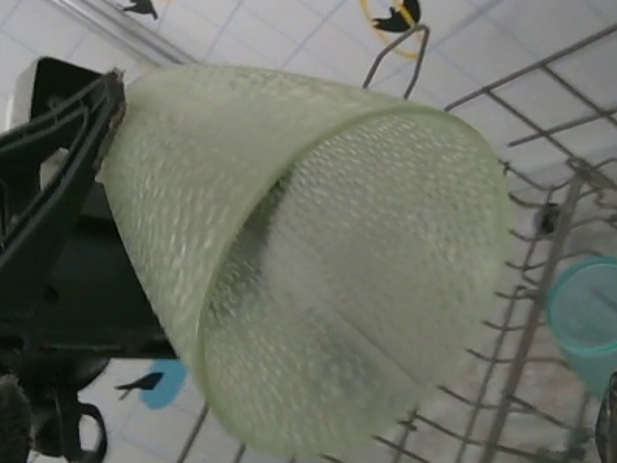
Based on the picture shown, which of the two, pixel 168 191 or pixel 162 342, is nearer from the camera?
pixel 168 191

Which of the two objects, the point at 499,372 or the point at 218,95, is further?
the point at 499,372

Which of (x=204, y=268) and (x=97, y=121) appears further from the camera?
(x=97, y=121)

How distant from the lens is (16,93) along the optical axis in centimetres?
25.9

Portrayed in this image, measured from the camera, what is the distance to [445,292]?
0.15 meters

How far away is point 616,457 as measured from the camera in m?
0.09

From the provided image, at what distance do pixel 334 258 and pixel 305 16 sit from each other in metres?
0.53

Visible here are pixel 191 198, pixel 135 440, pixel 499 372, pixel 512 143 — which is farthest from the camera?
pixel 135 440

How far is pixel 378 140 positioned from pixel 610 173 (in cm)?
48.1

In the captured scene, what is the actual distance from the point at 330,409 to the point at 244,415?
0.02 m

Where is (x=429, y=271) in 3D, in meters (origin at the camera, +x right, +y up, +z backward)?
(0.031, -0.010, -0.159)

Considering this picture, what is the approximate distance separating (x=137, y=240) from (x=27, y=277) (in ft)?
0.20

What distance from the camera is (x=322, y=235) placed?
0.588 feet

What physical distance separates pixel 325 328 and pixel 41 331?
9.9cm

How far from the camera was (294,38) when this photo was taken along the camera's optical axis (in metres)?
0.69

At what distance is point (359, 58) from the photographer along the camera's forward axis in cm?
67.3

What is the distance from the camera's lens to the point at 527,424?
1.567ft

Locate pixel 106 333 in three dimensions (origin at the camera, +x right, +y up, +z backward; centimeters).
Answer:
(-7.1, -3.5, -21.4)

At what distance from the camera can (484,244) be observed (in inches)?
5.78

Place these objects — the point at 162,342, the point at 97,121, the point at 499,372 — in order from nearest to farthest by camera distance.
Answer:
1. the point at 97,121
2. the point at 162,342
3. the point at 499,372

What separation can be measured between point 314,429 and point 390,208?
0.06 m

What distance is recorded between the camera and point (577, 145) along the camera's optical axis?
63.7 centimetres

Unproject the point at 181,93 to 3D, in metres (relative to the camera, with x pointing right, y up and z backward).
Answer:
(-0.033, 0.035, -0.154)
